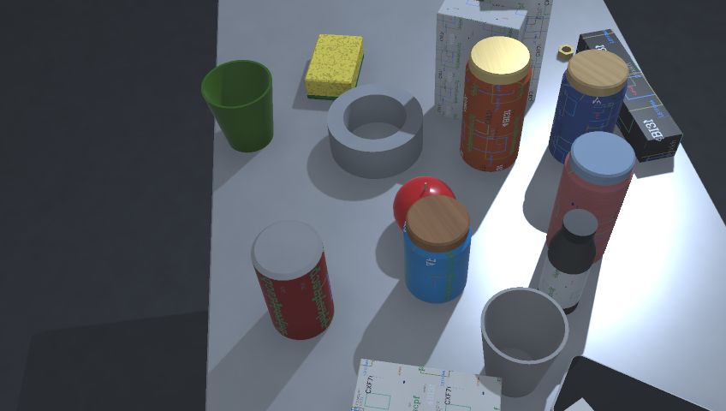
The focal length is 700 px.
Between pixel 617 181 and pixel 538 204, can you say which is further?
pixel 538 204

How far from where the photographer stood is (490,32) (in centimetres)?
76.6

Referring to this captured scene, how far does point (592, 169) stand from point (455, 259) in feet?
0.490

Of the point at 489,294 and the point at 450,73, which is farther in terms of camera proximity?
the point at 450,73

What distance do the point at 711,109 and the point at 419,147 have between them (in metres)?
1.526

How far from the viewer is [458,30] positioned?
0.782 meters

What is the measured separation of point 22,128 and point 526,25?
1.821m

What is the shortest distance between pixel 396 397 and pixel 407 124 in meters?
0.348

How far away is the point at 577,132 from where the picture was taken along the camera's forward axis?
77.9 centimetres

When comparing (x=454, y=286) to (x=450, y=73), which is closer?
(x=454, y=286)

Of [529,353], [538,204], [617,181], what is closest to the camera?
[617,181]

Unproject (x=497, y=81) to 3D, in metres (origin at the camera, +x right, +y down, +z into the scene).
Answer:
(0.139, -0.127, 0.720)

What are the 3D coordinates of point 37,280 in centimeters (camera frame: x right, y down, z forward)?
(-83.6, 19.2, 179.7)

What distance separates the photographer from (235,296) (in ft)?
2.454

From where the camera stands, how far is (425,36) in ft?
3.271

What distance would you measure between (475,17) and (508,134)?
133 millimetres

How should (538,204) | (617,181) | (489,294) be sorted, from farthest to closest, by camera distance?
(538,204) → (489,294) → (617,181)

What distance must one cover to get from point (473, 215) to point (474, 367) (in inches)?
7.35

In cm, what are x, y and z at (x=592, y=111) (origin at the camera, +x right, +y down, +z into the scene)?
(24.6, -10.0, 75.0)

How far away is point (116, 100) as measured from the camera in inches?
86.75

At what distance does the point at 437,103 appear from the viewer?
0.881 meters

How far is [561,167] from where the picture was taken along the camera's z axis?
832 mm

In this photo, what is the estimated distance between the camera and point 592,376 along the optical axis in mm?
660
